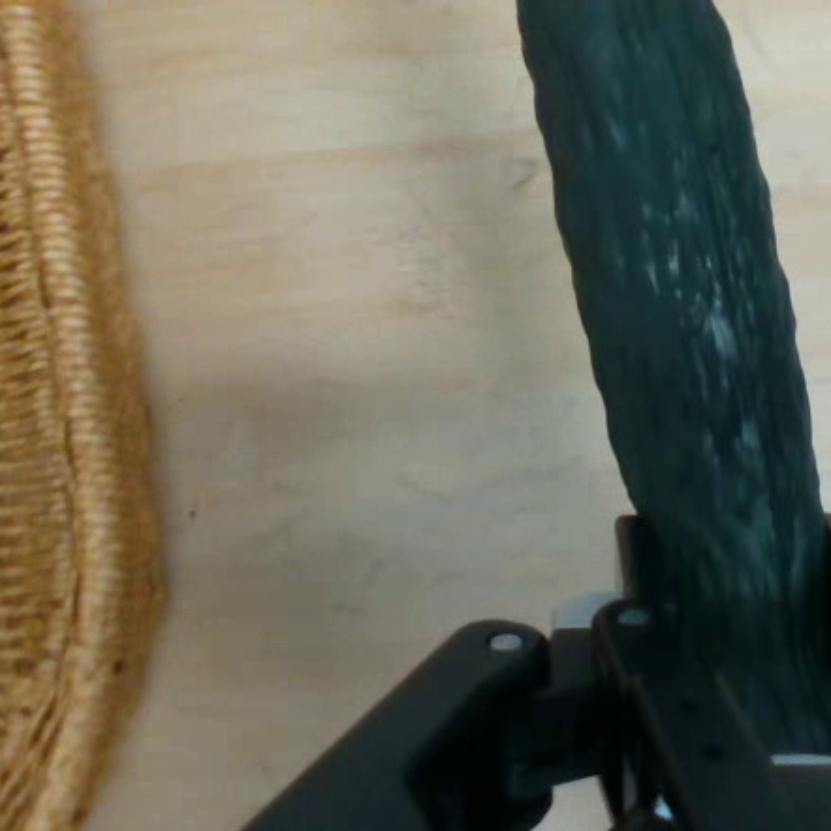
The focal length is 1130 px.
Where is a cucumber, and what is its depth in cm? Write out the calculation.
Pixel: (681, 303)
Opposite edges: (603, 392), (798, 353)
Apparent size = √((798 − 603)² + (392 − 353)²) = 199 px
True size ≈ 3.1 cm
Depth = focal length × true size / apparent size = 1130 × 3.1 / 199 = 17.6 cm
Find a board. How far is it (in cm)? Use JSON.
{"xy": [371, 376], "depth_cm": 31.6}
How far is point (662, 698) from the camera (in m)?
0.121
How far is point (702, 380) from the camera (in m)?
0.171
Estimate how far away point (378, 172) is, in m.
0.322
